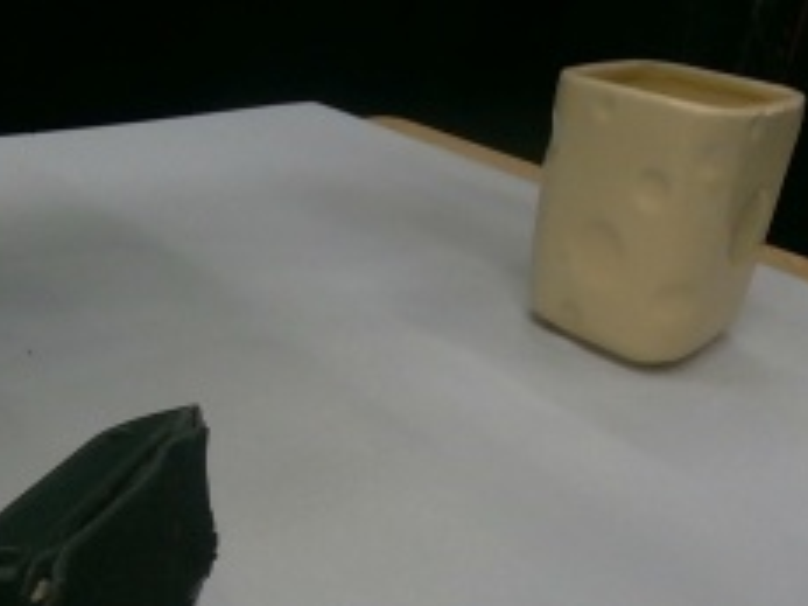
**Does the cup located at <666, 204> fit in 6 centimeters of space side to side? Yes or no?**
no

**How far off is the cup located at <666, 204> from whoever took this picture?**
29.1 centimeters

